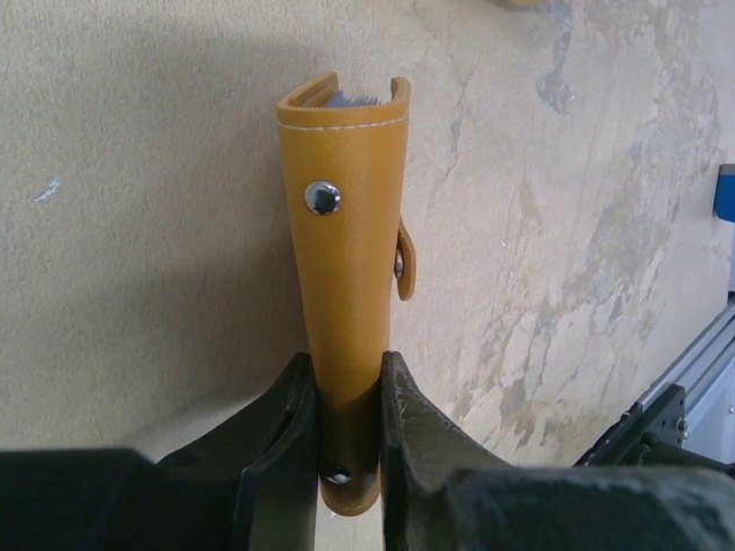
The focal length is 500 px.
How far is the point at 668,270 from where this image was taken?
0.40 metres

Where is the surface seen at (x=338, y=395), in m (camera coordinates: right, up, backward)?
(-0.007, -0.027, -0.112)

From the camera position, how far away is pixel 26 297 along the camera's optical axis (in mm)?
121

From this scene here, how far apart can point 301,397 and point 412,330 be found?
111 millimetres

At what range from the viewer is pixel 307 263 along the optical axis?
3.91 inches

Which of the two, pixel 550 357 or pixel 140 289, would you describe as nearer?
pixel 140 289

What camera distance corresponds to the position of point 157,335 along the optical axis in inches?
5.61

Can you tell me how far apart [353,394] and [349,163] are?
0.05 metres

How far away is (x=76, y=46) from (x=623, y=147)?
307 mm

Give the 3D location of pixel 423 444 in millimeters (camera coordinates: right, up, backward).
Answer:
(9, -27, -78)

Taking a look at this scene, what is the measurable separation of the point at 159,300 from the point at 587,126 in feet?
0.83

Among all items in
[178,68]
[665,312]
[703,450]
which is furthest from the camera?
[703,450]

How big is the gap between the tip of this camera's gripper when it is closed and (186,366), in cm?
5.0

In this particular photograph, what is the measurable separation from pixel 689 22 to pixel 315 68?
34.0 cm

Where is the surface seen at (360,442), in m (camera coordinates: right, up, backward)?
(-0.002, -0.040, -0.118)

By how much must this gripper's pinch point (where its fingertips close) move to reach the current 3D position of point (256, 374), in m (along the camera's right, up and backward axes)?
(-0.033, -0.007, -0.017)

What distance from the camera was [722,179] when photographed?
0.45 metres

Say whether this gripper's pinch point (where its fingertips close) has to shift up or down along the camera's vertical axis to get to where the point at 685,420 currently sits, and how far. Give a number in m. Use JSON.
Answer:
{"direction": "down", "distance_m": 0.109}

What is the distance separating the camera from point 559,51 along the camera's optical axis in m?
0.25

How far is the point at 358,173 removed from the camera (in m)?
0.09

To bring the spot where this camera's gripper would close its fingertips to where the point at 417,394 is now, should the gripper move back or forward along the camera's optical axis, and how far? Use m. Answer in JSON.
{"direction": "back", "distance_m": 0.043}

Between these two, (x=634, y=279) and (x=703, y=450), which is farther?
(x=703, y=450)

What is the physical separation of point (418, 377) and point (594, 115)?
0.19m

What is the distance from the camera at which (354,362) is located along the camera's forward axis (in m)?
0.11

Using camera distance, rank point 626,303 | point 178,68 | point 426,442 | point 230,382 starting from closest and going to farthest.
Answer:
point 426,442
point 178,68
point 230,382
point 626,303

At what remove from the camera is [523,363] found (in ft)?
0.90

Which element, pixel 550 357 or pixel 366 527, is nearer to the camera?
pixel 366 527
